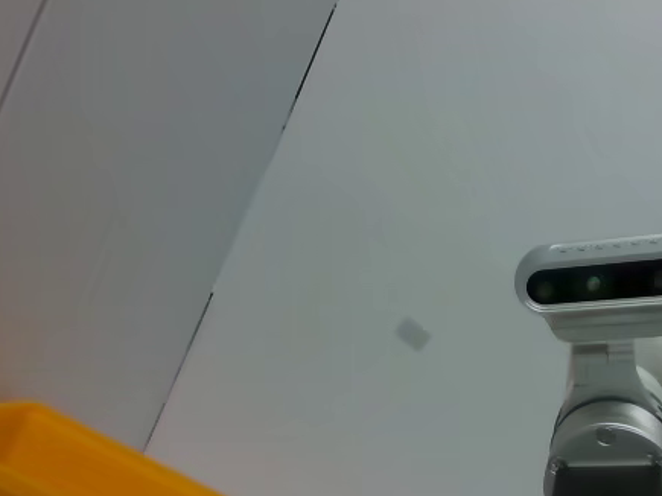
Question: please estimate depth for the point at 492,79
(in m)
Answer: 0.874 m

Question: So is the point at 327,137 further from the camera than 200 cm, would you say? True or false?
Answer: false

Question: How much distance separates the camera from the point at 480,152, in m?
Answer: 0.873 m

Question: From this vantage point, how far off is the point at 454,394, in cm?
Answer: 86.1 cm

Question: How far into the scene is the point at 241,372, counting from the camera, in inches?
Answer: 35.4 in

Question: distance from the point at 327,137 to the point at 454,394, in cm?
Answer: 27.4 cm

